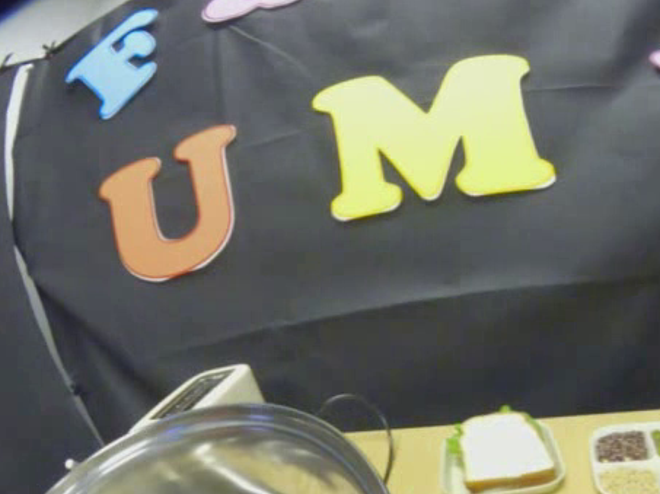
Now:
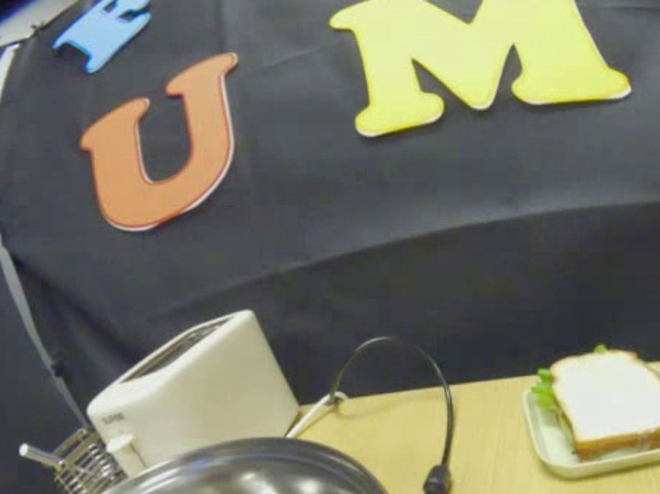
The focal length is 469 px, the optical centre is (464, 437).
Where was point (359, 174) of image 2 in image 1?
[334, 248]
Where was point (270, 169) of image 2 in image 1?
[263, 239]
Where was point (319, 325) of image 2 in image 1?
[302, 373]
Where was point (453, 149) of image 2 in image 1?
[409, 230]
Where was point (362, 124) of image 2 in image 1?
[336, 209]
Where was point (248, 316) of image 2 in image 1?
[246, 369]
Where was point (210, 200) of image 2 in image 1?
[214, 262]
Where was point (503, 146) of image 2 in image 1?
[449, 230]
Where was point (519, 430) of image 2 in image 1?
[435, 468]
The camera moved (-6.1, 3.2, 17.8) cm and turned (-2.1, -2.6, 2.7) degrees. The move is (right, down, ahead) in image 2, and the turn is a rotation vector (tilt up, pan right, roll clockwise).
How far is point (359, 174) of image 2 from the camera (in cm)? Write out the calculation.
Match in image 1: (334, 248)
Lens distortion: too large to triangulate
Depth by eye ≈ 50.8 cm
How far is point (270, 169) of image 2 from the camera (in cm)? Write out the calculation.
Match in image 1: (263, 239)
Lens distortion: too large to triangulate
Depth by eye ≈ 49.6 cm
